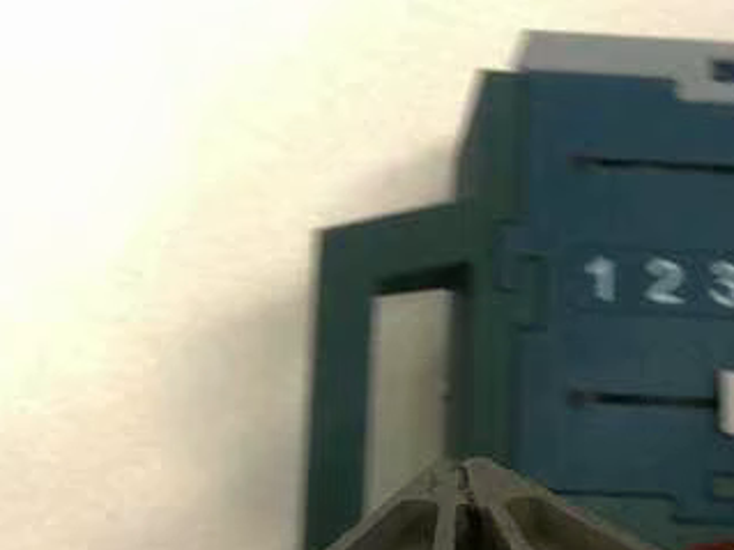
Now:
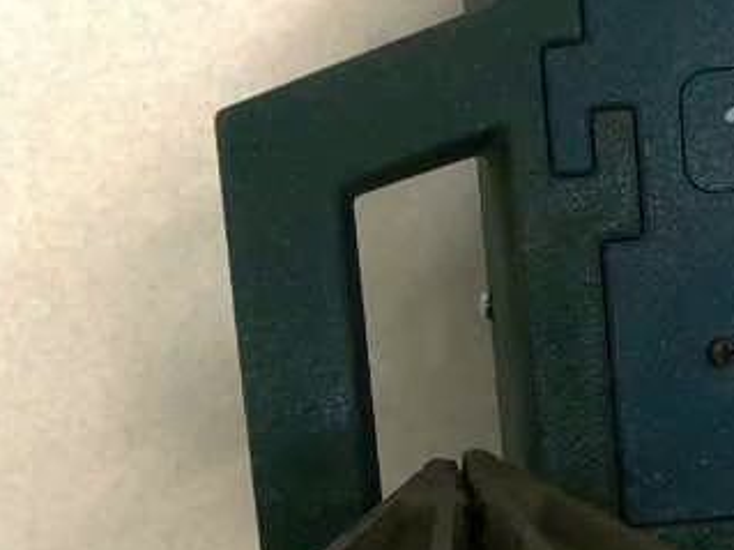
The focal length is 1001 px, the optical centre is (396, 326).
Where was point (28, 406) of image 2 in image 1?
[130, 423]
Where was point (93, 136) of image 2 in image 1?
[209, 252]
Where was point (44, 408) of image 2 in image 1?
[141, 426]
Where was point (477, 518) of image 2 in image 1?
on the gripper
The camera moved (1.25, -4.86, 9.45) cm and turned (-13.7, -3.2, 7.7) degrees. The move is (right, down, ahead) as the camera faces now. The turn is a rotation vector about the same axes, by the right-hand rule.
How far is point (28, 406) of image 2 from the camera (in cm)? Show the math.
In image 1: (130, 423)
Lens distortion: small
With the camera's turn undone = (130, 423) rotated by (13.7, 3.2, -7.7) degrees = (188, 214)
Shift in y = 214 - 406 = -192 px
Pixels from centre = 214 - 326 = -112 px
Depth = (focal length * move down - pixels from centre * move ahead) / shift = (1001 * (-4.86) - (-112) * 9.45) / (-192) = (-4864.86 - (-1058.4)) / (-192) = -3806.46 / (-192) = 19.8 cm
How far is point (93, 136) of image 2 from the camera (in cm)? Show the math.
In image 1: (209, 252)
Lens distortion: small
With the camera's turn undone = (209, 252) rotated by (13.7, 3.2, -7.7) degrees = (234, 28)
Shift in x = 234 - 93 = 141 px
Pixels from centre = 234 - 396 = -162 px
Depth = (focal length * move right - pixels from centre * move ahead) / shift = (1001 * 1.25 - (-162) * 9.45) / 141 = (1251.25 - (-1530.9)) / 141 = 2782.15 / 141 = 19.7 cm
